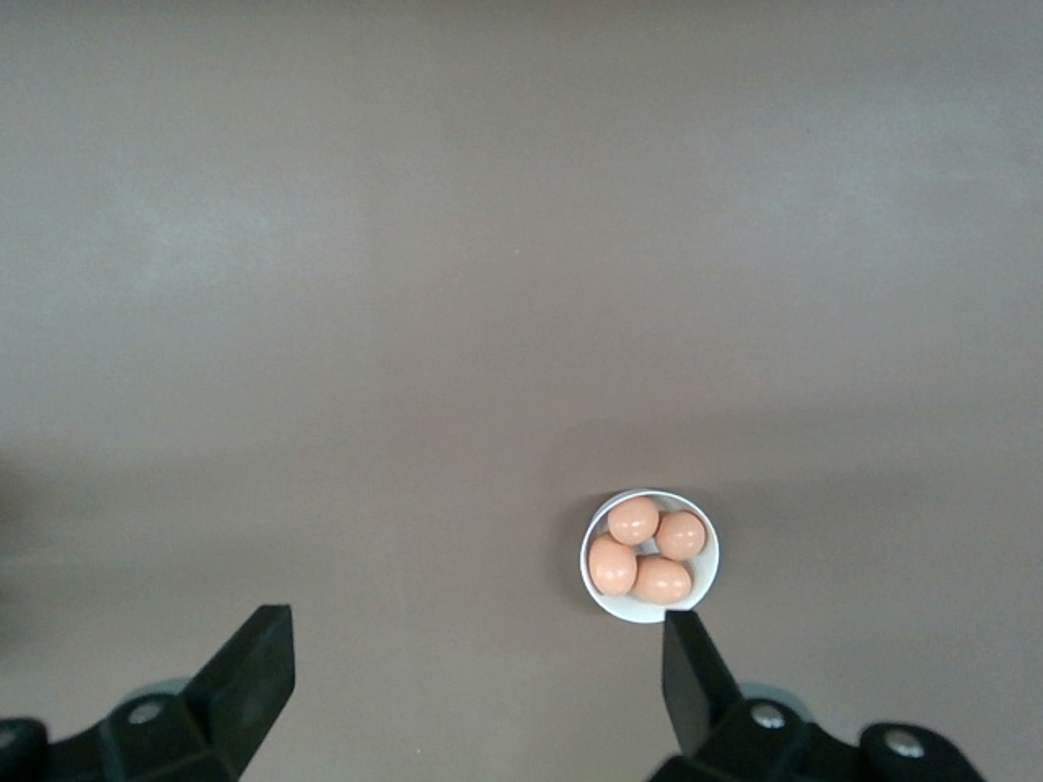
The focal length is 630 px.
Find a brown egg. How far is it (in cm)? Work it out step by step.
Position in the image: (664, 582)
Endpoints: (637, 577), (692, 585)
Apparent size = sqrt((692 - 637)^2 + (585 - 577)^2) = 56 px
Physical size ≈ 4.7 cm
Distance = focal length * physical size / apparent size = 630 * 4.7 / 56 = 52.9 cm
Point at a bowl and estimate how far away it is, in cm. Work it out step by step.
Position in the image: (624, 606)
Endpoints: (586, 535), (713, 578)
Apparent size = sqrt((713 - 586)^2 + (578 - 535)^2) = 134 px
Physical size ≈ 11.4 cm
Distance = focal length * physical size / apparent size = 630 * 11.4 / 134 = 53.6 cm
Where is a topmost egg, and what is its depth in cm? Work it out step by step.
Position in the image: (636, 517)
Endpoints: (609, 532), (659, 510)
Apparent size = sqrt((659 - 609)^2 + (532 - 510)^2) = 55 px
Physical size ≈ 4.6 cm
Distance = focal length * physical size / apparent size = 630 * 4.6 / 55 = 52.7 cm
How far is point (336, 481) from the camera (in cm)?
56.6
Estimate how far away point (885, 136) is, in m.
0.534
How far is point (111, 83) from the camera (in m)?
0.512
